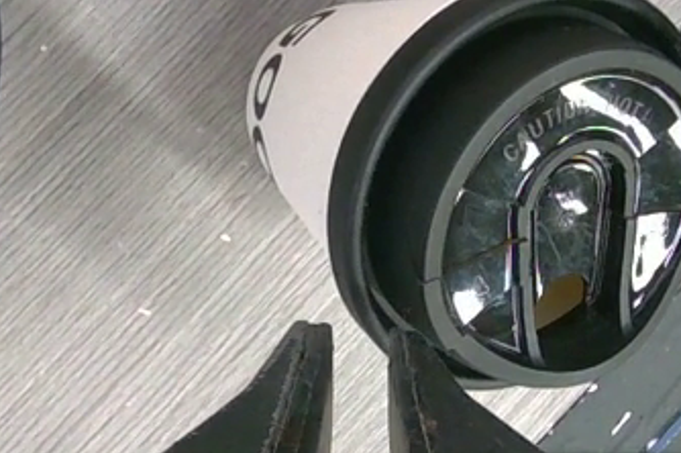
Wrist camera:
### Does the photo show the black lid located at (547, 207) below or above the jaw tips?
above

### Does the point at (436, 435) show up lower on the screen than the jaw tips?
yes

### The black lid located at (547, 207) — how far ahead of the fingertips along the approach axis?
about 0.022 m

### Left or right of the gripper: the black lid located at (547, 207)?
right

